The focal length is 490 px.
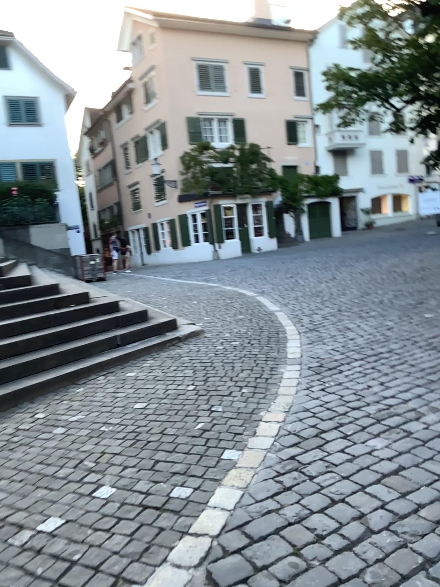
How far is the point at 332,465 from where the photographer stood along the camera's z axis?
264 centimetres

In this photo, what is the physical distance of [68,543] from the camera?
86.3 inches

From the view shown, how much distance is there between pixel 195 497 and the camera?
8.19 feet

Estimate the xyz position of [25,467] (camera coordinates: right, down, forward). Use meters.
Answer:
(-1.19, 1.11, 2.98)

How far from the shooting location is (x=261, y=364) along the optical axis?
184 inches

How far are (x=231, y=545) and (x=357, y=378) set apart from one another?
2.21 m

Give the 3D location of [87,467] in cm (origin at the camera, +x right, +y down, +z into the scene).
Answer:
(-79, 108, 290)

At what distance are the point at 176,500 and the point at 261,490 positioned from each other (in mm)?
436

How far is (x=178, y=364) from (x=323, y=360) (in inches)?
56.1

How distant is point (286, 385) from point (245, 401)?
1.49ft

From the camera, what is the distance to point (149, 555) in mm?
2070

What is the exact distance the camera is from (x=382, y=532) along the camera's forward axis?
2037 mm

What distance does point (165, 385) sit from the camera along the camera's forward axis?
4312mm

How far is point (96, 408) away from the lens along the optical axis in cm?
388

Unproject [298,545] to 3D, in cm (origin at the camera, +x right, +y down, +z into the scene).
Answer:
(33, 108, 203)

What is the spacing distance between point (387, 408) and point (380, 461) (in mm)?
739

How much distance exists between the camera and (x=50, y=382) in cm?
459
